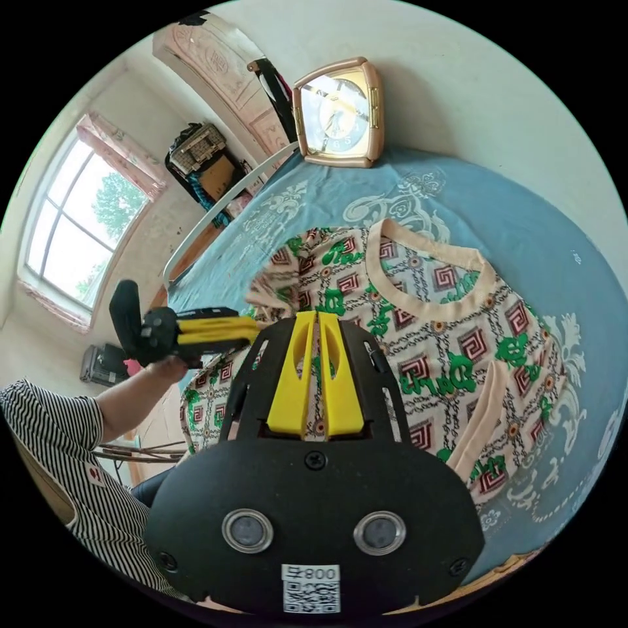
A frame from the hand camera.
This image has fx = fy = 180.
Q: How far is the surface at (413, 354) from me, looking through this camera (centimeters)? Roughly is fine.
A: Around 24 centimeters.
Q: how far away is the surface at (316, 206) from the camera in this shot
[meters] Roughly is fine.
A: About 0.49 meters.
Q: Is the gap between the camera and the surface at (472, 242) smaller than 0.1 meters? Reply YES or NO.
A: NO
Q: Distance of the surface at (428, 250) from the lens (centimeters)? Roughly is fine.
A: About 29 centimeters.
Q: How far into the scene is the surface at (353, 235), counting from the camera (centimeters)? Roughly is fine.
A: 37 centimeters, roughly.
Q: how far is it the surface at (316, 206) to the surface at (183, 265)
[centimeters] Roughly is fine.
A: ~305 centimeters
